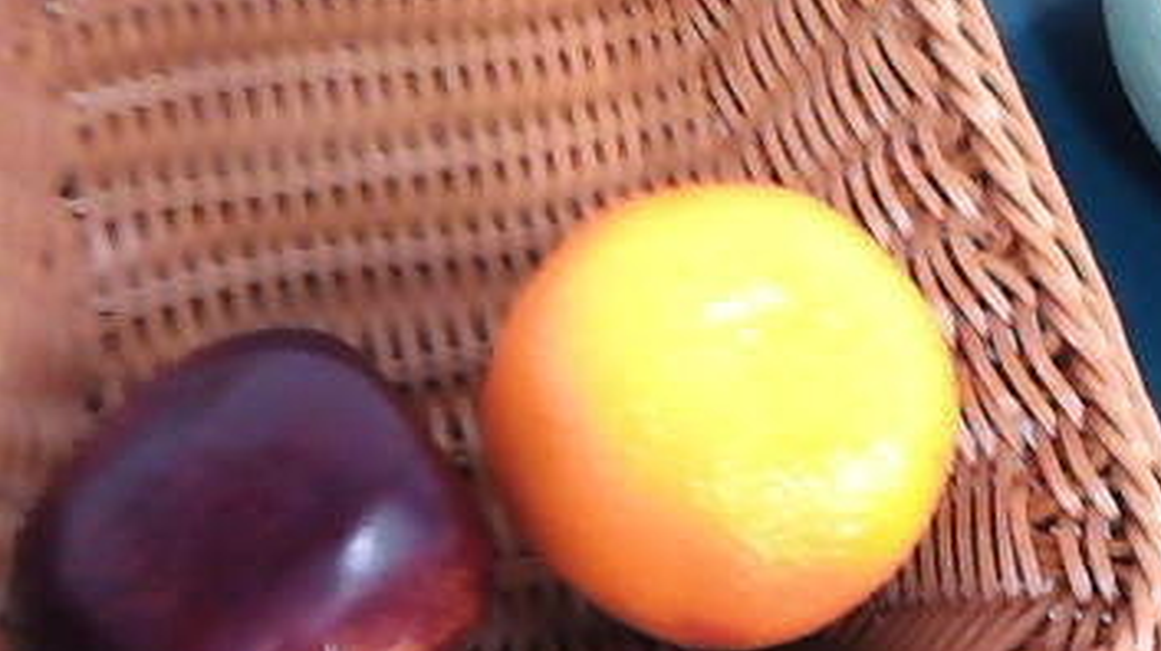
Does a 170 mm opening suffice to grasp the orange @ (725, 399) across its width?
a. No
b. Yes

b

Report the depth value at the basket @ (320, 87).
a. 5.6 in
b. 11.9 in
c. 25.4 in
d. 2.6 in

b

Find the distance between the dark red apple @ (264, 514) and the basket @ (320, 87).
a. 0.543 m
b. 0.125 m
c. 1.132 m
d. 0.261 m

b

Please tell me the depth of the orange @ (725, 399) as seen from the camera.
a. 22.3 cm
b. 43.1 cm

a

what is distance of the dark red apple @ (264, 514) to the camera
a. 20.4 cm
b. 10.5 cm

a

